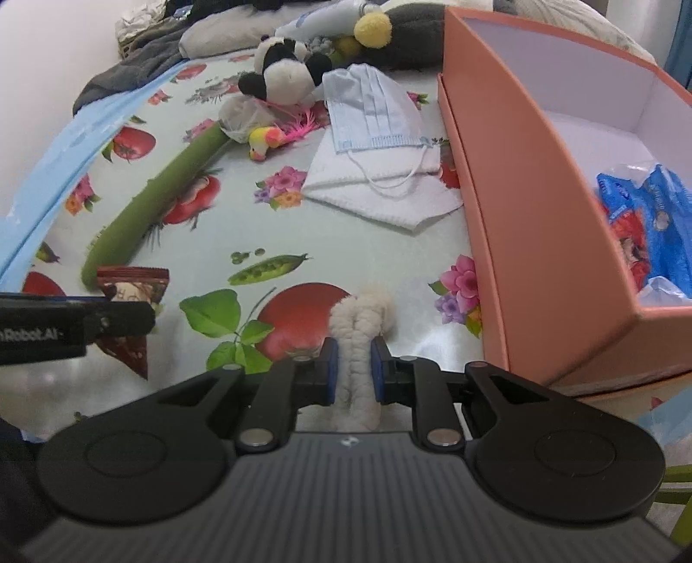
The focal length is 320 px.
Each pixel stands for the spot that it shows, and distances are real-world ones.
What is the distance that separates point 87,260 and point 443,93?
38.3cm

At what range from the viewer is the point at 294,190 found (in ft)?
0.868

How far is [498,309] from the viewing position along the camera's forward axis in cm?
15.1

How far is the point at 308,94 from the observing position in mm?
304

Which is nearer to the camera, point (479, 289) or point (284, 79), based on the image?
point (479, 289)

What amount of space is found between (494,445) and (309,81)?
0.338m

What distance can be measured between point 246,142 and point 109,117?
1.377ft

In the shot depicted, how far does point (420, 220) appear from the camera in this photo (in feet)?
0.745

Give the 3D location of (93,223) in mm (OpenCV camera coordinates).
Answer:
(-263, -46, 247)

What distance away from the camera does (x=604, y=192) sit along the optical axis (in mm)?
209

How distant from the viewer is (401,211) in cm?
23.7

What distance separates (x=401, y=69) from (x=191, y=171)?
31.5 centimetres

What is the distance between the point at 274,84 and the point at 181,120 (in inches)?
7.37

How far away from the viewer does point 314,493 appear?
0.042 metres

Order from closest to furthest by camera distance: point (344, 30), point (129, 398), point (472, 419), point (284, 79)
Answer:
1. point (472, 419)
2. point (129, 398)
3. point (284, 79)
4. point (344, 30)

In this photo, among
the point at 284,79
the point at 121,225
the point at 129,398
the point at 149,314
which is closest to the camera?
the point at 149,314

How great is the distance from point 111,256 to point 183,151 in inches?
5.09

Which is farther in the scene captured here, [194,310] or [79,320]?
[194,310]

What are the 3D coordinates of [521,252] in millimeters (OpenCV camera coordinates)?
(74, -7, 126)

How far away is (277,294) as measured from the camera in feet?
0.680

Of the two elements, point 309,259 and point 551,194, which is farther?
point 309,259

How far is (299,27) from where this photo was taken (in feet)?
1.281

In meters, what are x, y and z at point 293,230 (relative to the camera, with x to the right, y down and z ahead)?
(-0.044, -0.029, 0.239)
